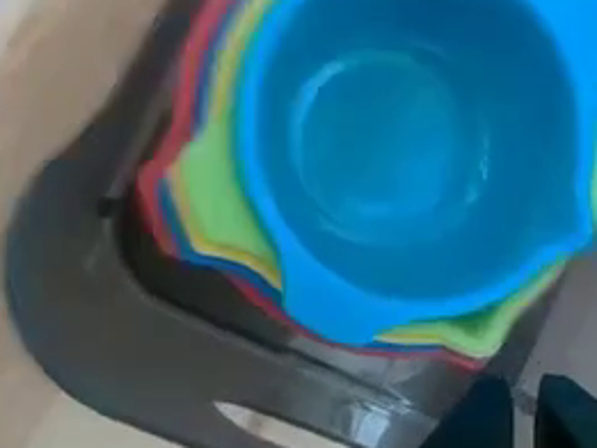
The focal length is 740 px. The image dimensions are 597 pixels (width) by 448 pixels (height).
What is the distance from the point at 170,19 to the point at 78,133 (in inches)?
1.38

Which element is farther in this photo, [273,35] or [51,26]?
[51,26]

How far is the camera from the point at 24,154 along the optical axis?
7.39 inches

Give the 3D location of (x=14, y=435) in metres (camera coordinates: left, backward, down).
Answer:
(0.065, -0.188, 0.050)

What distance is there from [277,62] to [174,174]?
25 mm

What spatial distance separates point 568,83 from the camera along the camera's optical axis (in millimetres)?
131

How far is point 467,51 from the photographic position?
0.138 metres

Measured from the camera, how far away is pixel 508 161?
13.8 cm

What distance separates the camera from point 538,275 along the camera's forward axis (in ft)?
0.439

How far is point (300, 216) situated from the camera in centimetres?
13.2

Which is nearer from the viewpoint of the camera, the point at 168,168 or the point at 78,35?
the point at 168,168

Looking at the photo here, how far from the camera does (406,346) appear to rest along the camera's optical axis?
0.441 ft

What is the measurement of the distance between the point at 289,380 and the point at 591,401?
0.121m

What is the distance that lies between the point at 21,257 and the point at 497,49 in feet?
0.389

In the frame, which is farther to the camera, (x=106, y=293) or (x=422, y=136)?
(x=106, y=293)

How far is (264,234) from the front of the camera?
129 millimetres

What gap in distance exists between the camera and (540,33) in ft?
0.429

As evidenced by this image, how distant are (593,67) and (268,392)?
118 mm

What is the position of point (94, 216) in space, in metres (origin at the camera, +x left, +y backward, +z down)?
(0.046, -0.190, -0.001)

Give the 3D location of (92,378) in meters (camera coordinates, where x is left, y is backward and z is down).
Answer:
(0.048, -0.191, 0.038)
